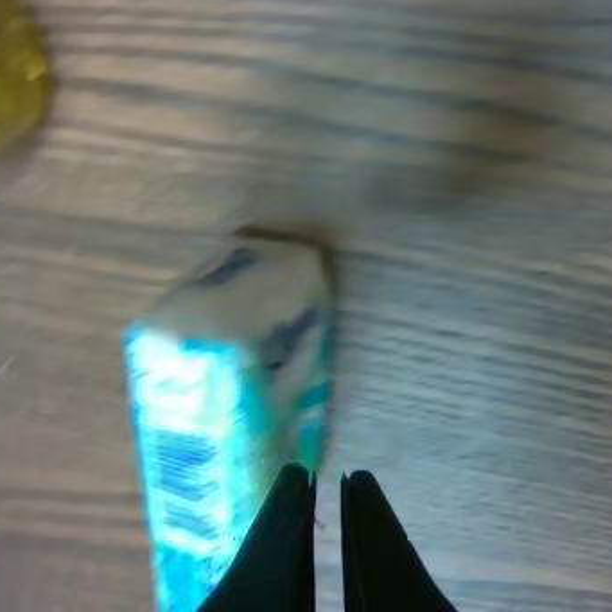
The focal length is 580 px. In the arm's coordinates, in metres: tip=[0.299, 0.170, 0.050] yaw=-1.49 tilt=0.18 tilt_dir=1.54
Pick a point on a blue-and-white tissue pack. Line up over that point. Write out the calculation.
Blue-and-white tissue pack: pixel (228, 345)
Where the gripper would land: (386, 334)
Offset right in the picture: about -0.021 m
Offset up in the picture: about 0.023 m
Picture right, in the arm's axes = (cos(yaw), sin(yaw)) = (cos(-1.49), sin(-1.49)) = (0.081, -0.997)
Picture up, in the arm's axes = (-sin(yaw), cos(yaw)) = (0.997, 0.081)
Move = offset right * picture right + offset up * picture up = -0.021 * (0.081, -0.997) + 0.023 * (0.997, 0.081) = (0.021, 0.023) m
Target = tip + move = (0.299, 0.170) + (0.021, 0.023) = (0.320, 0.193) m
Distance to move = sqrt(0.021^2 + 0.023^2) = 0.031 m
Already lined up (within 0.02 m)? 0.031 >= 0.02, so no
